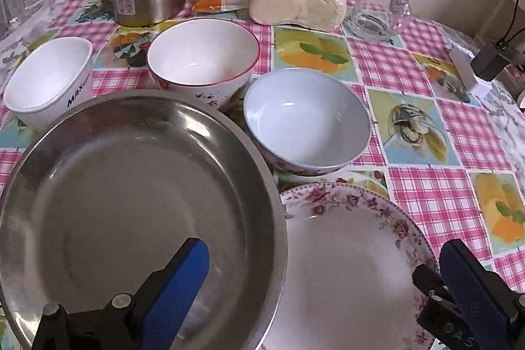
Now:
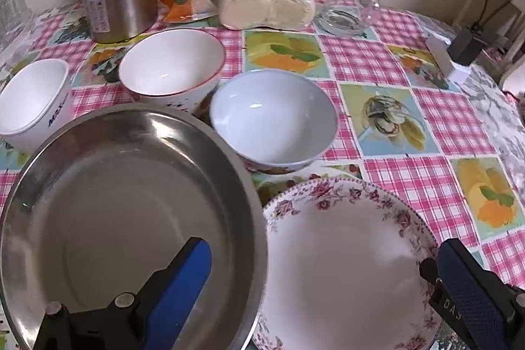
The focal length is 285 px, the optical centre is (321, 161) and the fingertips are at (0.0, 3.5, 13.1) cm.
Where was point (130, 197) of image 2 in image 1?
[143, 187]
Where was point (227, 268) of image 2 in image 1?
[241, 268]
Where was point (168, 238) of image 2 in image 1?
[182, 233]
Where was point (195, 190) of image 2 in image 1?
[212, 185]
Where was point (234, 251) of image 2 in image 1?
[251, 251]
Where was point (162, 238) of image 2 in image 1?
[173, 234]
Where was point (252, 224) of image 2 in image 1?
[273, 225]
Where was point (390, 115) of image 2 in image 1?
[415, 124]
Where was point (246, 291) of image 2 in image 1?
[264, 291]
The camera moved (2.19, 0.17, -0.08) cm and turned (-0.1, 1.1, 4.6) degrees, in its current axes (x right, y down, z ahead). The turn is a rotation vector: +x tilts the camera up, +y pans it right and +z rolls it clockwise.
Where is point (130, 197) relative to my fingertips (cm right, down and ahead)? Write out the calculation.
Same point in image 1: (143, 187)
Lens distortion: too large to triangulate
Estimated depth: about 18.7 cm
Right of the camera: about -15.2 cm
Down from the camera: about 2.9 cm
Offset = (right, down, depth) - fingertips = (-15.2, 2.9, 18.7) - (0.0, 3.5, 13.1) = (-15.2, -0.6, 5.6) cm
Between the fingers? no
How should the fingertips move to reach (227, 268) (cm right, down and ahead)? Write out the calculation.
Same point in image 1: (241, 268)
Lens distortion: too large to triangulate
Estimated depth: about 17.6 cm
Right of the camera: about -6.4 cm
Down from the camera: about 7.3 cm
Offset = (right, down, depth) - fingertips = (-6.4, 7.3, 17.6) - (0.0, 3.5, 13.1) = (-6.4, 3.8, 4.5) cm
Between the fingers? no
